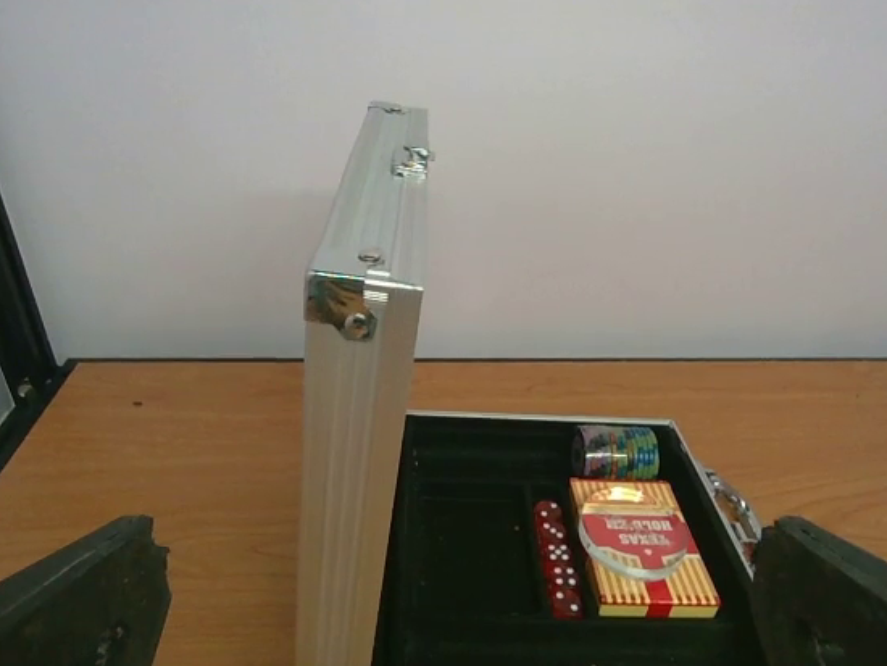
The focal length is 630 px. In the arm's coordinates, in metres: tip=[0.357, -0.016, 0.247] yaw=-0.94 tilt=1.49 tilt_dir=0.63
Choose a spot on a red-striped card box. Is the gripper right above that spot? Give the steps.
Red-striped card box: at (642, 549)
Where the gripper would land: below the picture
Error right in the picture ≈ 0.117 m
Error up in the picture ≈ 0.181 m
Picture right, in the arm's axes = (cos(yaw), sin(yaw)) = (cos(-0.94), sin(-0.94)) = (0.590, -0.808)
Picture up, in the arm's axes = (-sin(yaw), cos(yaw)) = (0.808, 0.590)
Move = error right × picture right + error up × picture up = 0.117 × (0.590, -0.808) + 0.181 × (0.808, 0.590) = (0.215, 0.012) m
Goal = tip + move = (0.357, -0.016) + (0.215, 0.012) = (0.572, -0.004) m
Distance to move = √(0.215² + 0.012²) = 0.215 m
Lined up (within 0.02 m)? 0.215 ≥ 0.02, so no
